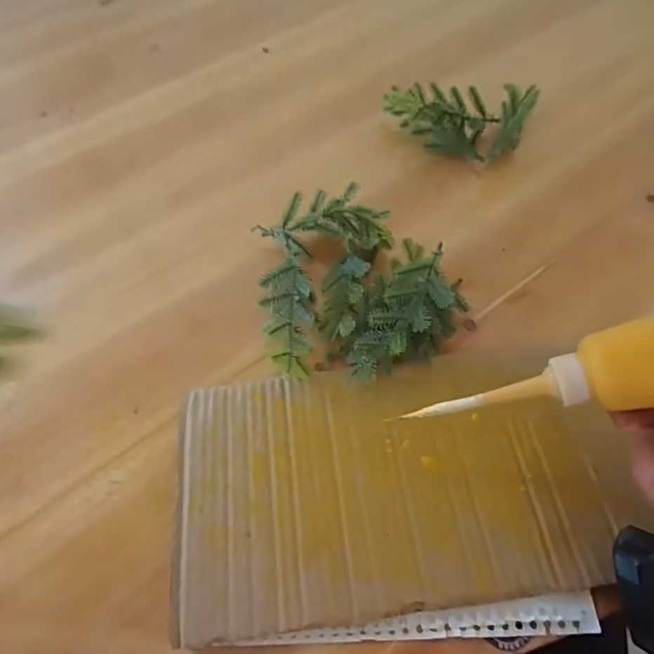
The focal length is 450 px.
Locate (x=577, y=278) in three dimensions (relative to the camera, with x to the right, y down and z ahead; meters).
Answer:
(0.220, -0.043, 0.398)

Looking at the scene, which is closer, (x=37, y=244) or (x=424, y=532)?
(x=424, y=532)

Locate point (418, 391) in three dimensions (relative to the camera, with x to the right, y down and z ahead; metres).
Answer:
(0.069, 0.049, 0.342)

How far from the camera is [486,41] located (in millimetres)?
607

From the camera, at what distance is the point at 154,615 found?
0.283 metres

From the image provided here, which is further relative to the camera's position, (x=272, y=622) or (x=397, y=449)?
(x=397, y=449)

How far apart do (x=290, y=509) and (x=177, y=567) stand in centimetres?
7.9

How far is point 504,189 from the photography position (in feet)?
1.509

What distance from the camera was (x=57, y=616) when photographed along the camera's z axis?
28.5 centimetres

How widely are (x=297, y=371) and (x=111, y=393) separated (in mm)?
151

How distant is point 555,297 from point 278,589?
312 millimetres

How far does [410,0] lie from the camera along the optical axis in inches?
26.28

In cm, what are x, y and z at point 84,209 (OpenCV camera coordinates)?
(-25.0, -12.1, 46.7)

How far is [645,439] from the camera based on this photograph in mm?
279

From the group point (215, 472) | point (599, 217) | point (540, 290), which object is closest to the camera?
point (215, 472)

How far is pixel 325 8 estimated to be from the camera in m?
0.670

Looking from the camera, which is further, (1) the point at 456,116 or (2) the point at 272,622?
(1) the point at 456,116

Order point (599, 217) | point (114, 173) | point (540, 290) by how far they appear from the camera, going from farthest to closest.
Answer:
1. point (114, 173)
2. point (599, 217)
3. point (540, 290)

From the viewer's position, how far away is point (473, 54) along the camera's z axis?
1.955 ft

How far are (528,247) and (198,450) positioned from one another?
337 millimetres

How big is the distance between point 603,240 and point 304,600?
1.290 feet

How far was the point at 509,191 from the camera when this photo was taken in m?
0.458

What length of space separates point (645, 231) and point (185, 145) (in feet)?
1.568
